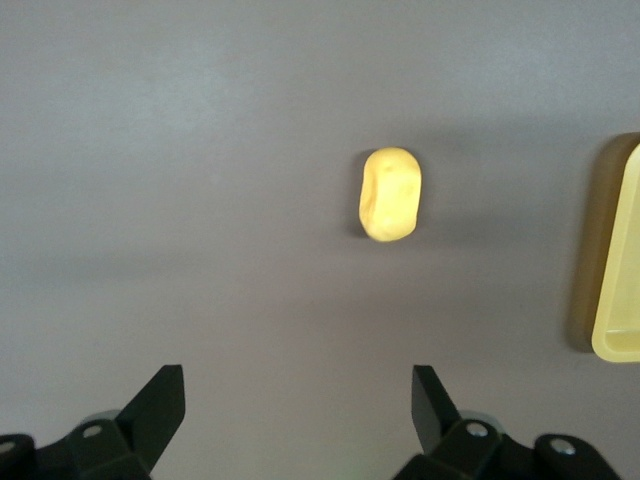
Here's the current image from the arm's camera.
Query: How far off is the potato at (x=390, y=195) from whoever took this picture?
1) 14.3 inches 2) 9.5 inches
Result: 1
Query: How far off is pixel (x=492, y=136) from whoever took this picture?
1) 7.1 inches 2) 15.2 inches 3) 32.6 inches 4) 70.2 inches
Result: 2
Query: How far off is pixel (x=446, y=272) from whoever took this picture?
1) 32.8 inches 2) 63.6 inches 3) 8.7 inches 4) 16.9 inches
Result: 4
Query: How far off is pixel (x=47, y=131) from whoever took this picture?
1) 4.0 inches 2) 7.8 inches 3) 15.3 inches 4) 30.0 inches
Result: 3
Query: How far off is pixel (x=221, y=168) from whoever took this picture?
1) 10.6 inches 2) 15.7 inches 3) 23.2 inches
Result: 2
